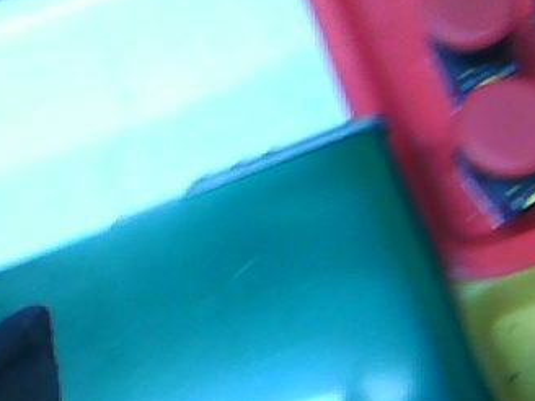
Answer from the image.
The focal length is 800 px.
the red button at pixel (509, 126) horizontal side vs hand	Right.
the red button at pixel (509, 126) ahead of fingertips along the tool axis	173 mm.
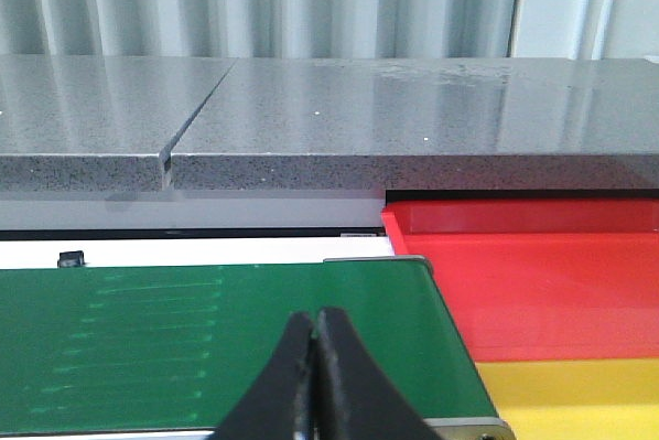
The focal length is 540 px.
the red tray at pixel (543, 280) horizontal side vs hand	Right.
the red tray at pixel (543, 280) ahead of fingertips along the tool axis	339 mm.
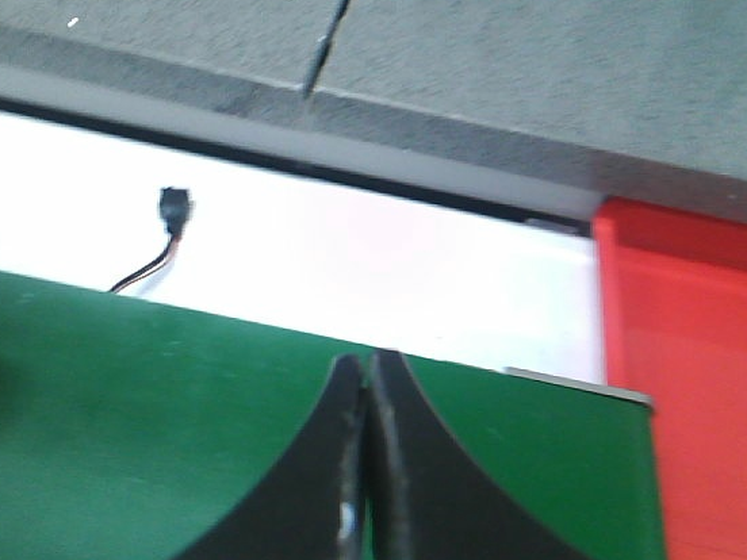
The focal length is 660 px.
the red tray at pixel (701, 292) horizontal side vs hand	Right.
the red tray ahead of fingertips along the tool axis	337 mm.
